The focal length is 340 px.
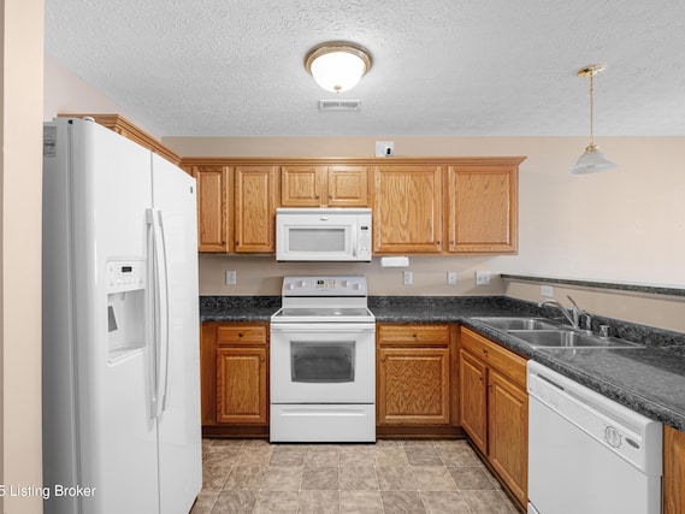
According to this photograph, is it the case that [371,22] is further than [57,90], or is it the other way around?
[57,90]

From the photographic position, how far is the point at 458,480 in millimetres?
2038

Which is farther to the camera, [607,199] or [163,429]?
[607,199]

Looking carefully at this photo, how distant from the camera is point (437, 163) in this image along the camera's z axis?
9.01 ft

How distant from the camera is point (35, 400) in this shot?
89cm

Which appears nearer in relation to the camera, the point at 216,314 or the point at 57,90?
the point at 57,90

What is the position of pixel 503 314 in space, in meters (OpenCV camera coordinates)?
(1.29, 0.46, 2.67)

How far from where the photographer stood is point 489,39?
1.72 meters

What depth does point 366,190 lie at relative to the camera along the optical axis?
2.76 meters

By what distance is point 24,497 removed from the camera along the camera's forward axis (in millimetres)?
847

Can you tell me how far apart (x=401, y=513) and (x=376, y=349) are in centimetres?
98

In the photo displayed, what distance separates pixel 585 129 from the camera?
293 cm

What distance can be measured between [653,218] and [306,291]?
10.7 feet

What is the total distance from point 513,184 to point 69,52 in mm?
3055

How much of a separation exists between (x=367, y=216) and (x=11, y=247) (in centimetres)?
213

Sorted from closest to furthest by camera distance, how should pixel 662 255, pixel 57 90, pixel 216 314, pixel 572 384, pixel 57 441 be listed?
pixel 57 441 < pixel 572 384 < pixel 57 90 < pixel 216 314 < pixel 662 255

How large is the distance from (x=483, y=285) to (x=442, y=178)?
1092 millimetres

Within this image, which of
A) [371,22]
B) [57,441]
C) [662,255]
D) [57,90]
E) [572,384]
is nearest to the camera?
[57,441]

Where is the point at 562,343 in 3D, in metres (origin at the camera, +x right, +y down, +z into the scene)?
(1.33, 0.52, 2.01)

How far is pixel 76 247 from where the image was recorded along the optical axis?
105 cm

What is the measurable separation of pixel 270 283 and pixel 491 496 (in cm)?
223

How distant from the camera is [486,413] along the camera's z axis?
2.07m

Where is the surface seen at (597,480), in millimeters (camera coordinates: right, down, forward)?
(866, 758, 1132)
